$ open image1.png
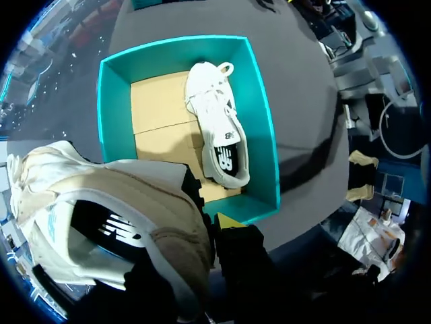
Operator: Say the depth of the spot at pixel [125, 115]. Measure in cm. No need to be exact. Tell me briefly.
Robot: Looks like 28 centimetres.
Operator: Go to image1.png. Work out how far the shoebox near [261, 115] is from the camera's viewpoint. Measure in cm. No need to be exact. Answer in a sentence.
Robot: I'd say 25 centimetres.
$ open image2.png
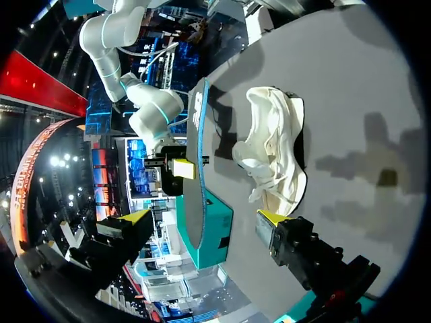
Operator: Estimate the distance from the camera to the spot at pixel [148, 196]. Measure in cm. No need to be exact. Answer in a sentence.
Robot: It's about 542 centimetres away.
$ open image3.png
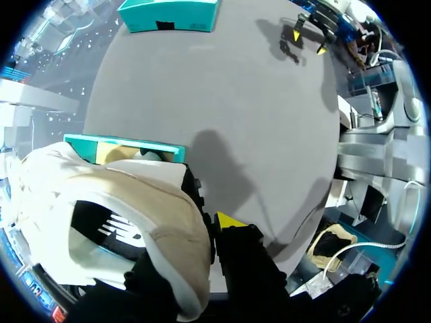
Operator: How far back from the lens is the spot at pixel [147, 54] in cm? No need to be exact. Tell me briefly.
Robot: 32 centimetres from the camera.
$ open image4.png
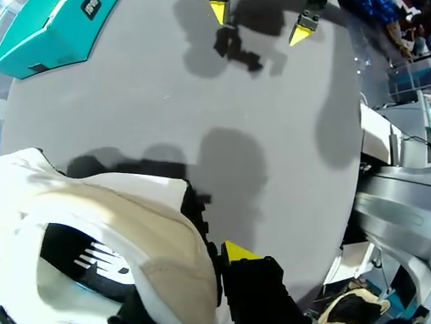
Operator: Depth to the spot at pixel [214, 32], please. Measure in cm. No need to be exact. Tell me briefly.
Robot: Roughly 28 centimetres from the viewpoint.
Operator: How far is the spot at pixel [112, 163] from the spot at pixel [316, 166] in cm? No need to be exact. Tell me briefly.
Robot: About 37 centimetres.
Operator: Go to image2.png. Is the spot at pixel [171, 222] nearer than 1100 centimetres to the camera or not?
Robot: Yes
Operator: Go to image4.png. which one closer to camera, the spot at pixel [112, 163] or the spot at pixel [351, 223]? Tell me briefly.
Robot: Looks like the spot at pixel [112, 163].
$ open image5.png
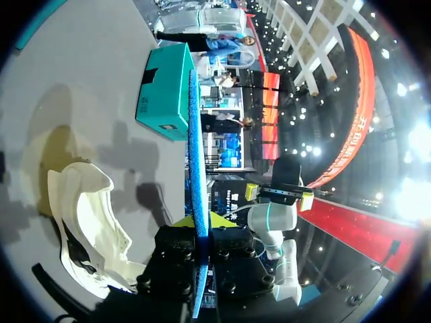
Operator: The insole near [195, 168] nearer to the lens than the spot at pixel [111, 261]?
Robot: Yes
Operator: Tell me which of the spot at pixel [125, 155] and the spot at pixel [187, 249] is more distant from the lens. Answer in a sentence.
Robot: That would be the spot at pixel [125, 155].
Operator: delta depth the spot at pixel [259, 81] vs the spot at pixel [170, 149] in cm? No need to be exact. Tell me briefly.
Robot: 457 centimetres.
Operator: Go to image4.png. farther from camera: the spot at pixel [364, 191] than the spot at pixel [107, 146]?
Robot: Yes
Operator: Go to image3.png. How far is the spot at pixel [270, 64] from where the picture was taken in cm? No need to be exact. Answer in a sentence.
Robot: That's 36 centimetres.
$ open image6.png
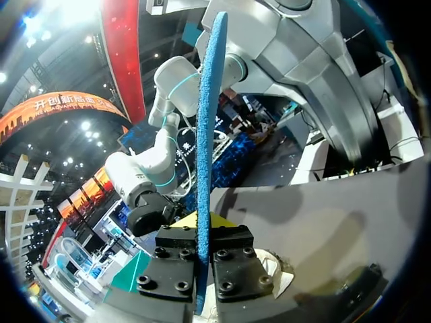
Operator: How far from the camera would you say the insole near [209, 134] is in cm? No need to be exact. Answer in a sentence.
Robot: The camera is 7 centimetres from the insole near [209, 134].
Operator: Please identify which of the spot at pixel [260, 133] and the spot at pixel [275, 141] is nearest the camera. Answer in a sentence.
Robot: It looks like the spot at pixel [275, 141] is nearer.
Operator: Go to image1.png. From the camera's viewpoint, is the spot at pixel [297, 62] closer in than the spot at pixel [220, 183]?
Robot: No
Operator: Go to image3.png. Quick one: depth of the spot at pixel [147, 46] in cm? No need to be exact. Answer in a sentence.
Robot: I'd say 31 centimetres.
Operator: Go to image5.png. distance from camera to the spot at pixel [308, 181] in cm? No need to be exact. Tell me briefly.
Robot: Looks like 397 centimetres.
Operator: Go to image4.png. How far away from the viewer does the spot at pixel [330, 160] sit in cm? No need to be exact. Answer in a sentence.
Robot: I'd say 30 centimetres.
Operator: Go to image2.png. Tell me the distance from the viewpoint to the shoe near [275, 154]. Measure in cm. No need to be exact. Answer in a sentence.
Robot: Its depth is about 22 centimetres.
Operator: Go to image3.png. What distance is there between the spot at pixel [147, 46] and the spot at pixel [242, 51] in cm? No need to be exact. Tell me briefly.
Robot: ~31 centimetres
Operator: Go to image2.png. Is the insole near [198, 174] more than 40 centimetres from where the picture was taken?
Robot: No
